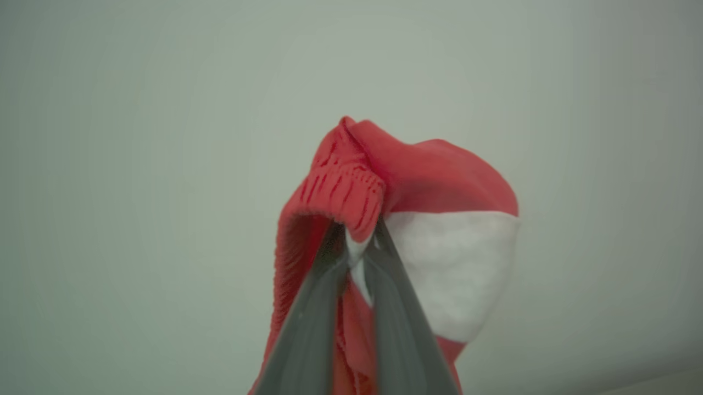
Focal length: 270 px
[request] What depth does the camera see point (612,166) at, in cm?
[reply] 48.4 centimetres
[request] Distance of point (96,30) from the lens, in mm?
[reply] 393 millimetres
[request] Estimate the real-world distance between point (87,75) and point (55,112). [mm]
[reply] 82 millimetres
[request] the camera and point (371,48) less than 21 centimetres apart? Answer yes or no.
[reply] No
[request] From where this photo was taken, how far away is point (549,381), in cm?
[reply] 54.8 centimetres
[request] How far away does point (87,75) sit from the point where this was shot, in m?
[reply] 0.403 metres
